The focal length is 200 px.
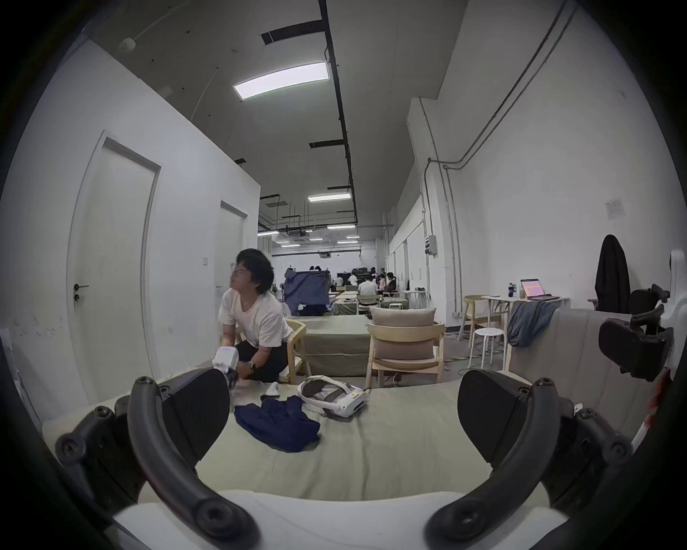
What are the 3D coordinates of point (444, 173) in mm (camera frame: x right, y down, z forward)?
(1975, -2003, 3370)

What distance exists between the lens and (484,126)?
2.139 meters

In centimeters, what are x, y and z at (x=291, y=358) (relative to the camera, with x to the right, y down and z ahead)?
(-31.4, 49.3, 112.8)

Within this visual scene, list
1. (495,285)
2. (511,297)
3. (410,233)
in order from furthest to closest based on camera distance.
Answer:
(410,233) → (495,285) → (511,297)

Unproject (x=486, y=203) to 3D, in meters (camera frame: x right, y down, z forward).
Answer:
(2.340, -1.181, 2.664)

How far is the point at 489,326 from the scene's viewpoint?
212.6 centimetres

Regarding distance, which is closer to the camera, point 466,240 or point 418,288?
point 466,240

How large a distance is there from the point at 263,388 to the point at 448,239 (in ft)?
11.844

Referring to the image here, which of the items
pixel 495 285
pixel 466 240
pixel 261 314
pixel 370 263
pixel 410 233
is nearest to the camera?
pixel 261 314

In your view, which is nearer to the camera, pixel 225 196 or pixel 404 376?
pixel 404 376

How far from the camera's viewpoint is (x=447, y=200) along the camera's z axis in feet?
10.999

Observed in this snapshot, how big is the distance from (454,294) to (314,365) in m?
2.724

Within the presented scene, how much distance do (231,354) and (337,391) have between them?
0.484 m

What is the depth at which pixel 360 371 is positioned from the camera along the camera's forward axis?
1.906 meters

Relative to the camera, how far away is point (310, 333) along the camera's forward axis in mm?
1939

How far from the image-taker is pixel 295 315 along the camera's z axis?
9.952 ft

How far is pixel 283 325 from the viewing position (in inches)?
45.61

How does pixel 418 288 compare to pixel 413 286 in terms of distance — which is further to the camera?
pixel 413 286

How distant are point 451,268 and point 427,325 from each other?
103.61 inches

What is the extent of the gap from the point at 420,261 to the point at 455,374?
346.9cm

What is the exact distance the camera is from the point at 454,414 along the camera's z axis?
57.9cm

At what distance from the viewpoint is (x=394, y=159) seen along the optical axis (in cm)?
621.2

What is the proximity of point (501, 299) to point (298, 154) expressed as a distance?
21.926ft
